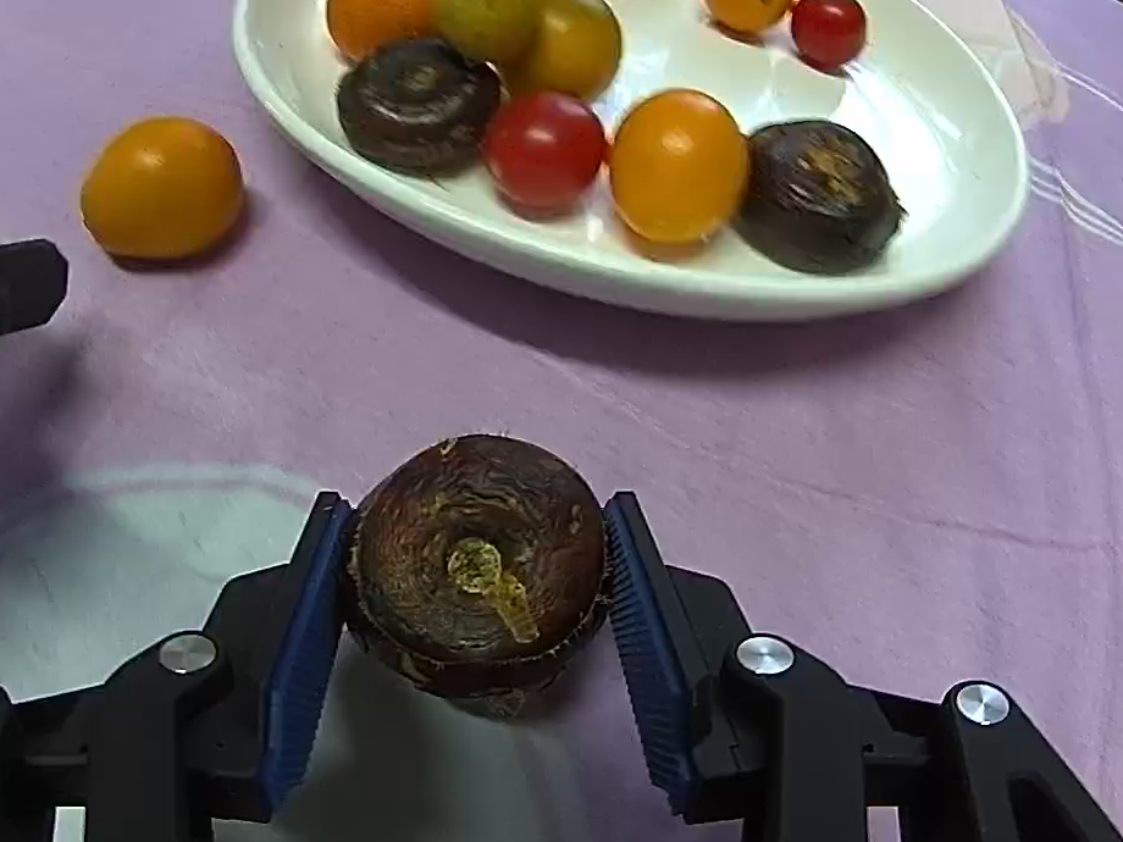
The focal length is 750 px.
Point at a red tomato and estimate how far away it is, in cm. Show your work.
Pixel: (546, 138)
Opposite edges: (502, 192), (587, 106)
Size in pixels = sqrt((587 - 502)^2 + (192 - 106)^2) = 121 px
True size ≈ 3.0 cm
Depth = focal length * true size / size in pixels = 750 * 3.0 / 121 = 18.6 cm
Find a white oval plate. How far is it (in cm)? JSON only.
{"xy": [918, 94], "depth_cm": 23.7}
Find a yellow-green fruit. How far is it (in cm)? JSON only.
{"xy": [485, 6], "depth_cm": 17.4}
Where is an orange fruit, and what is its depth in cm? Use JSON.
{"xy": [166, 188], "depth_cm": 16.4}
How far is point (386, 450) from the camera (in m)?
0.152
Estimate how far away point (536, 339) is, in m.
0.172
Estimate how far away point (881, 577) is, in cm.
13.7
